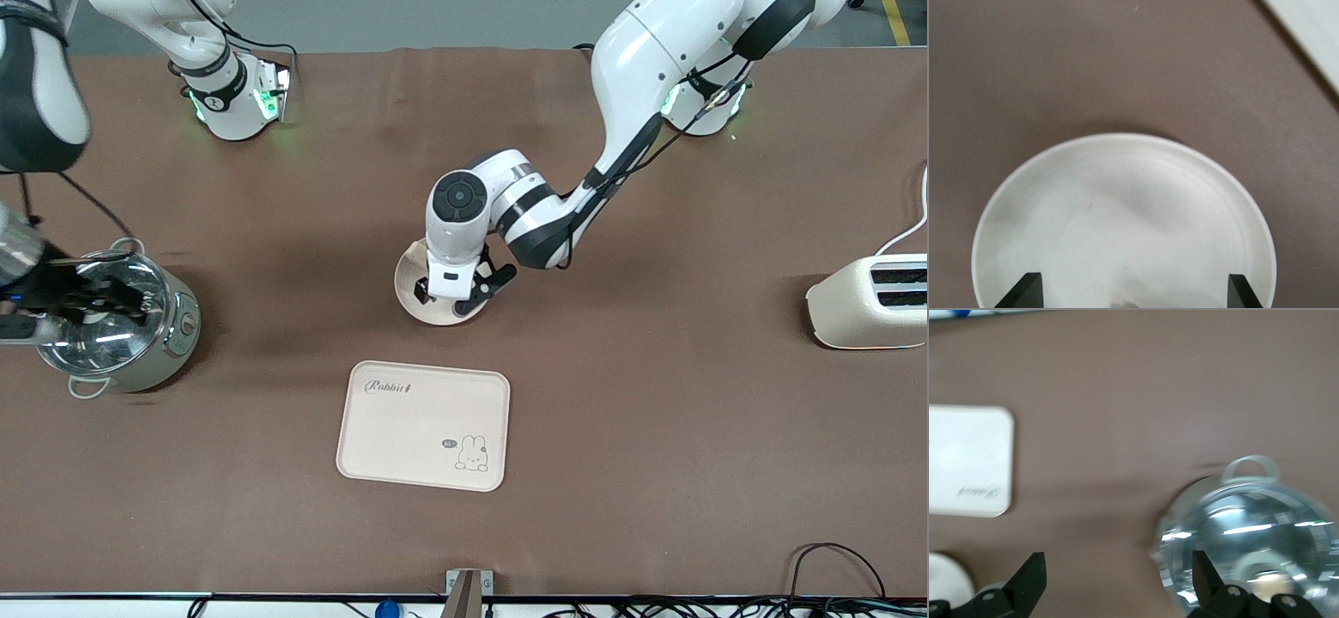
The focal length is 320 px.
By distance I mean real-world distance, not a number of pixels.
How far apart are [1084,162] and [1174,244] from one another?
8.5 cm

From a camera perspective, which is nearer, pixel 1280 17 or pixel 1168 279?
pixel 1280 17

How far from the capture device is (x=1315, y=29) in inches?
7.24

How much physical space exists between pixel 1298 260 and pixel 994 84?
24.0 cm

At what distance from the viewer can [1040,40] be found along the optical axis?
19.9cm

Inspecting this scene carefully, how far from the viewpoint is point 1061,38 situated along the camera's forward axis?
19.8 centimetres

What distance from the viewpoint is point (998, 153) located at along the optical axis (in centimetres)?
21.7

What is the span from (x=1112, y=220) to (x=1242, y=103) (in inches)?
4.59

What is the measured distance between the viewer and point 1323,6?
18.1cm

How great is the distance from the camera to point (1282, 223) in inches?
8.39

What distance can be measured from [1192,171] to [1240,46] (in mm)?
82

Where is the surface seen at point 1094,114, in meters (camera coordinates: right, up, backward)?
(-0.025, 0.025, -0.207)

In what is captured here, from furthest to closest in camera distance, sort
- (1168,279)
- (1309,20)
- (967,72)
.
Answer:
(1168,279)
(967,72)
(1309,20)

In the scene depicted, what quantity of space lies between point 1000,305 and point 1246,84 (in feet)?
0.573

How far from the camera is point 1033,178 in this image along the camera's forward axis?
207 mm

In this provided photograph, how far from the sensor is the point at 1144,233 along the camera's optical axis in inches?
8.67

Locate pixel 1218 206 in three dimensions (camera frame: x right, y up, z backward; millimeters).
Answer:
(57, -35, -209)

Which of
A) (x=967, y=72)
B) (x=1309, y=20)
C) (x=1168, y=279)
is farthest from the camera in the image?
(x=1168, y=279)

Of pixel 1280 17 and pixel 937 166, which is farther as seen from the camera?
pixel 937 166

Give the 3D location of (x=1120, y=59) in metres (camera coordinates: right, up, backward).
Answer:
(-0.008, 0.057, -0.198)

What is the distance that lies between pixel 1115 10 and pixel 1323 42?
0.125m

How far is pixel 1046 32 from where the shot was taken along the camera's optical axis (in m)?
0.198

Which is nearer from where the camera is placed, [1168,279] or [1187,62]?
[1187,62]
